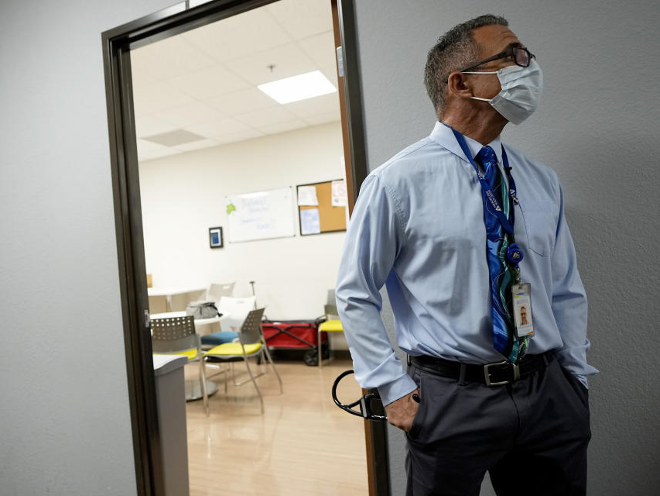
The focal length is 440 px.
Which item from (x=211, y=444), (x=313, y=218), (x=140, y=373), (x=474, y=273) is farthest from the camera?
(x=313, y=218)

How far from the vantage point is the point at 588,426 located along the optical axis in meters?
1.01

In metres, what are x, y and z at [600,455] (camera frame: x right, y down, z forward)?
(0.77, 0.59, 1.26)

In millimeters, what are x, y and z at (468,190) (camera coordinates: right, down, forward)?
(316, -132, 1008)

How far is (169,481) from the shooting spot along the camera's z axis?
198 cm

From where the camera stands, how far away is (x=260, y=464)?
109 inches

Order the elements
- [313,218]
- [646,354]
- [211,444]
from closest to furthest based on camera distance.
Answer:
[646,354], [211,444], [313,218]

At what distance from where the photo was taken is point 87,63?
1.97 m

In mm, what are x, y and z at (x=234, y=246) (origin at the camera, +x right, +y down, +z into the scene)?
(-1325, -16, 6070)

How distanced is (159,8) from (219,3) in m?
0.33

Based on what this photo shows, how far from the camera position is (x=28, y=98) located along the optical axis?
2.09 meters

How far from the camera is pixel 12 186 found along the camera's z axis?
2.14m

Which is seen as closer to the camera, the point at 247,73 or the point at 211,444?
the point at 211,444

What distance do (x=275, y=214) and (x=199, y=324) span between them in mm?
2170

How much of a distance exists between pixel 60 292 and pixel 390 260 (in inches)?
67.7

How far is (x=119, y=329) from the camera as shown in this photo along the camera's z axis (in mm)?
1906

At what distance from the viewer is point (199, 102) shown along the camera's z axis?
452cm

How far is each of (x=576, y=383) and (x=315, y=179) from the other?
191 inches

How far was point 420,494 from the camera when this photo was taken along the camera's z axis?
0.99m

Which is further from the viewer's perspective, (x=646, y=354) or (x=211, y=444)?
(x=211, y=444)

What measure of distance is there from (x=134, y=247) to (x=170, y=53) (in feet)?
7.15

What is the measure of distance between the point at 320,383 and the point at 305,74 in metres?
2.99

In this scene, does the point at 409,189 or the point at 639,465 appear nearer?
the point at 409,189
